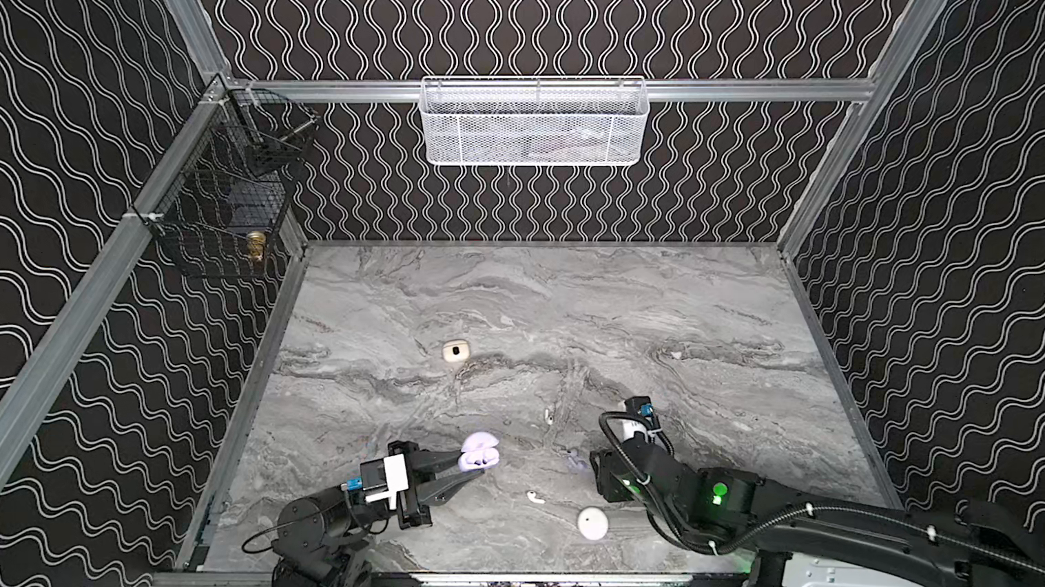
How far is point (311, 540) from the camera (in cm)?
54.7
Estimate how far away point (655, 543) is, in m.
0.818
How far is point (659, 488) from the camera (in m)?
0.602
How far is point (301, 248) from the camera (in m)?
1.252
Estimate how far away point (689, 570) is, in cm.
79.5
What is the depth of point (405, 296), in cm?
113.2
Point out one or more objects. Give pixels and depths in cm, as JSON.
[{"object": "cream earbud charging case", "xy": [454, 351], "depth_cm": 101.7}]
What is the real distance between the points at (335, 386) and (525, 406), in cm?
37.1
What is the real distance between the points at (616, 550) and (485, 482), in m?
0.238
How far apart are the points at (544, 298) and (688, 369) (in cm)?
33.1
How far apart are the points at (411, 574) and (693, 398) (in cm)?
58.1
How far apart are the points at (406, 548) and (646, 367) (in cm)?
54.7
